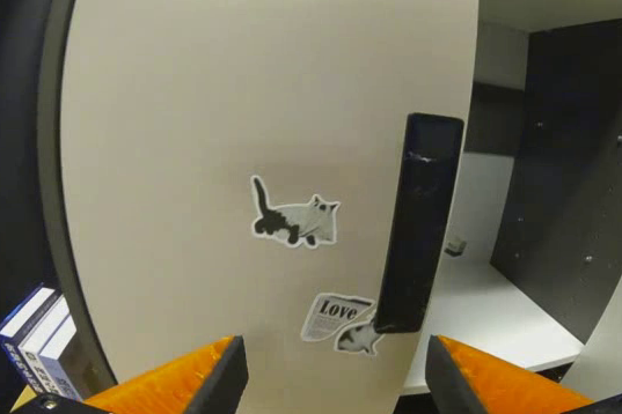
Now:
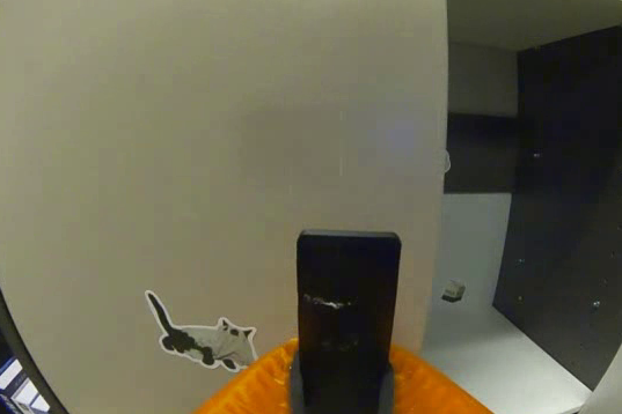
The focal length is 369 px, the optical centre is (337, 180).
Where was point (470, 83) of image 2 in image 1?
[487, 57]
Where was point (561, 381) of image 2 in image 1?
[552, 331]
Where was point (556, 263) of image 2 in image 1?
[551, 221]
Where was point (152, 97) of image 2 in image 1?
[273, 22]
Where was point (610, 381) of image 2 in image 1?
[600, 333]
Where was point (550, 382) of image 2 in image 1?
[542, 332]
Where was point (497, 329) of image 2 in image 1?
[491, 281]
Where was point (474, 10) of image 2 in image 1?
out of view
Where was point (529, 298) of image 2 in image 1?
[525, 255]
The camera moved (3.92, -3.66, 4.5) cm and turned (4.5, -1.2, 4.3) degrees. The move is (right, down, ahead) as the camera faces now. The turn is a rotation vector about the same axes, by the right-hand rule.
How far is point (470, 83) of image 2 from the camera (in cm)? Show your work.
In image 1: (487, 57)
Lens distortion: too large to triangulate
Estimated depth ≈ 43.0 cm
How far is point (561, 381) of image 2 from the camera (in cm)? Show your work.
In image 1: (552, 331)
Lens distortion: too large to triangulate
Estimated depth ≈ 30.5 cm
